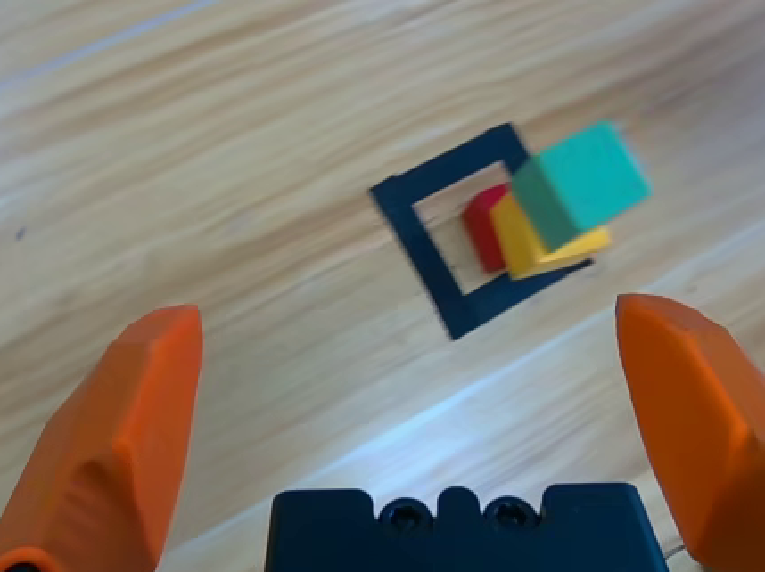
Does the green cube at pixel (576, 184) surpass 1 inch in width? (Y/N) Y.
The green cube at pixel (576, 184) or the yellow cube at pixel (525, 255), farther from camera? yellow cube
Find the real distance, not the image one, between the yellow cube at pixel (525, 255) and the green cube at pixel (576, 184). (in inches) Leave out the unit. 3
